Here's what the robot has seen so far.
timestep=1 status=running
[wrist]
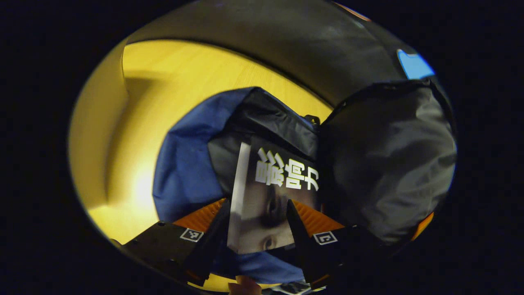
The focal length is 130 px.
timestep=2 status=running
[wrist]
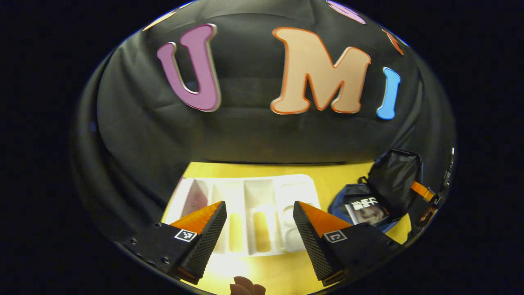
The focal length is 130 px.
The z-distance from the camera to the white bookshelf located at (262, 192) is 373 mm.
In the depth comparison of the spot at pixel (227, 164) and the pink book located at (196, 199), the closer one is the pink book located at (196, 199).
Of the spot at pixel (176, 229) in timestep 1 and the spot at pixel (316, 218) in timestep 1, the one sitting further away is the spot at pixel (316, 218) in timestep 1.
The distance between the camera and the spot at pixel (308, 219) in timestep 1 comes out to 92 mm.
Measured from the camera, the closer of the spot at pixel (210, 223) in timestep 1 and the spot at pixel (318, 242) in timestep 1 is the spot at pixel (318, 242) in timestep 1.
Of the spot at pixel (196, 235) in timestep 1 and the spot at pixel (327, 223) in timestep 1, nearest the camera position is the spot at pixel (196, 235) in timestep 1.
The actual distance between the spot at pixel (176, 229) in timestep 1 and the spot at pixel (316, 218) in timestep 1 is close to 114 mm.
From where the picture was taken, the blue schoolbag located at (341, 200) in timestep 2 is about 396 mm away.
